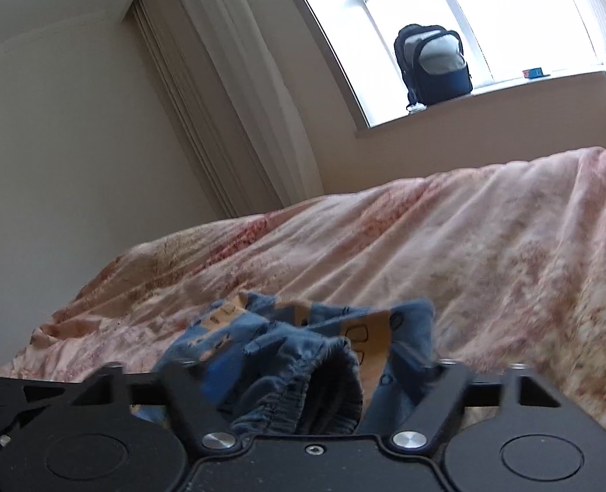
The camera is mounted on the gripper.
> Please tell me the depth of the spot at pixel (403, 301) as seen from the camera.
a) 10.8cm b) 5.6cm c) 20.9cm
c
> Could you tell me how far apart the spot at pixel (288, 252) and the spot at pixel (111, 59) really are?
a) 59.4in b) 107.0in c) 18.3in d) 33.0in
b
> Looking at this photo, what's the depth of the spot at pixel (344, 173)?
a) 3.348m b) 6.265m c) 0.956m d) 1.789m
d
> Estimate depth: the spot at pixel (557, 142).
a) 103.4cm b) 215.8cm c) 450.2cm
a
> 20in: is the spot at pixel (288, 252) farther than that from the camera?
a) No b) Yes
a
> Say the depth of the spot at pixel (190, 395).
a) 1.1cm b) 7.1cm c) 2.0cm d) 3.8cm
b
